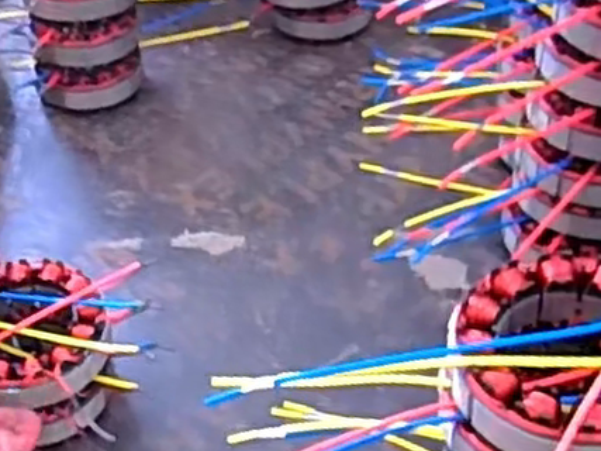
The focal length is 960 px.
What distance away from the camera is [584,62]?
0.501 m

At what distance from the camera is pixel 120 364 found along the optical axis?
0.541 metres

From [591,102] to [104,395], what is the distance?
301 mm

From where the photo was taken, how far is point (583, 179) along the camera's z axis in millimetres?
538

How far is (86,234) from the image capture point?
634mm

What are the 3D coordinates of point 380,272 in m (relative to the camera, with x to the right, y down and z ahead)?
(0.049, 0.029, 0.613)

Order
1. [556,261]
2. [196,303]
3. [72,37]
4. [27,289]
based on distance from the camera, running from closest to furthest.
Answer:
1. [556,261]
2. [27,289]
3. [196,303]
4. [72,37]

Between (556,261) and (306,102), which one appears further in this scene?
(306,102)

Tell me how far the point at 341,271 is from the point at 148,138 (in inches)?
7.55

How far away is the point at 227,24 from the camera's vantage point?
31.59 inches

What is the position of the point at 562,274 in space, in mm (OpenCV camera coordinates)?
(102, 19, 394)

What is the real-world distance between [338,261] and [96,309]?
0.178m

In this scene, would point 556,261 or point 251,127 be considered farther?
point 251,127

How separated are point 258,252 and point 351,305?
72 mm

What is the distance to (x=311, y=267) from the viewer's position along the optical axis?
0.614 meters

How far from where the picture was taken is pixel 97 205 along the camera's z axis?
658 mm

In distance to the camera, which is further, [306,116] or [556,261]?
[306,116]

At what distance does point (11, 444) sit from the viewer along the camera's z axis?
0.443m

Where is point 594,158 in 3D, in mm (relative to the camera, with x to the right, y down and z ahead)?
(154, -36, 531)

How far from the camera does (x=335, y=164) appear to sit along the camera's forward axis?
0.691 metres

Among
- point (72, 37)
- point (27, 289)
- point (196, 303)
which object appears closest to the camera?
point (27, 289)

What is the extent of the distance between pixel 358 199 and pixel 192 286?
0.137 meters

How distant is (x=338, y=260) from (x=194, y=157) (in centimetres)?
14.3
